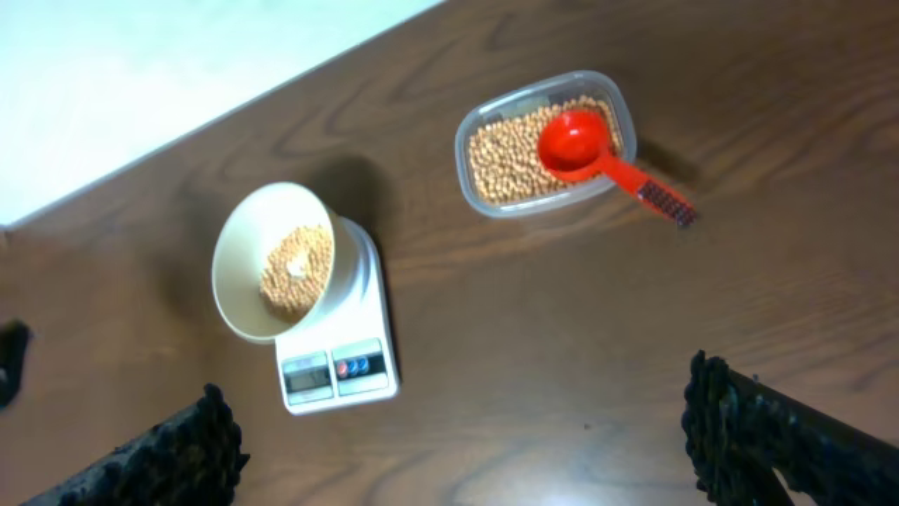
Operator: fingertips to the red plastic scoop, forward component along the tool axis only in inches? Digits only.
Robot: 13.7
Operator: left or right to line up w/ the red plastic scoop?
Robot: right
